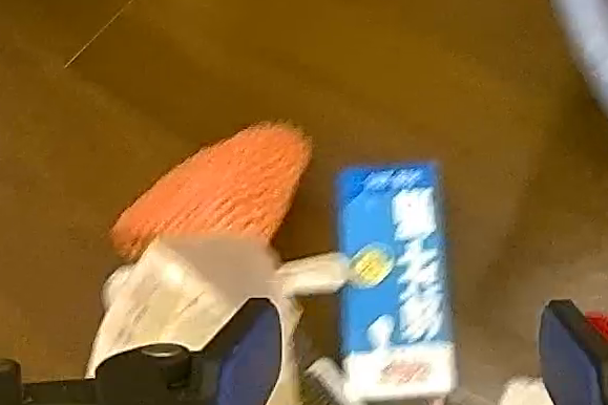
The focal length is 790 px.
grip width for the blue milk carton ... 49 mm.
